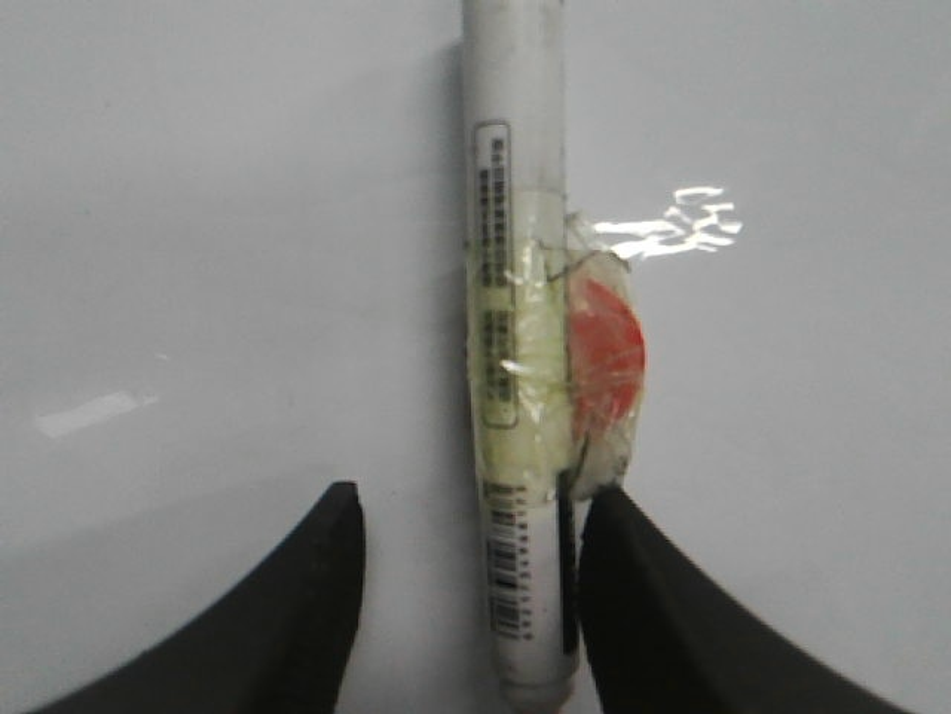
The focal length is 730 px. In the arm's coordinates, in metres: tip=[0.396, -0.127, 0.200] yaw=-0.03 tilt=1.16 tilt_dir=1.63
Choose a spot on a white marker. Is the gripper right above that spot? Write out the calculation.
White marker: pixel (513, 36)
Going straight down, the gripper lands at: (473, 535)
Gap right in the picture ≈ 0.016 m
Gap up in the picture ≈ 0.040 m
Picture right, in the arm's axes = (cos(yaw), sin(yaw)) = (cos(-0.03), sin(-0.03)) = (1.000, -0.030)
Picture up, in the arm's axes = (-sin(yaw), cos(yaw)) = (0.030, 1.000)
Move = gap right × picture right + gap up × picture up = 0.016 × (1.000, -0.030) + 0.040 × (0.030, 1.000) = (0.017, 0.040) m
New position = tip + move = (0.396, -0.127) + (0.017, 0.040) = (0.413, -0.087) m
Length of the move = √(0.017² + 0.040²) = 0.043 m
Lined up (within 0.02 m)? 0.043 ≥ 0.02, so no
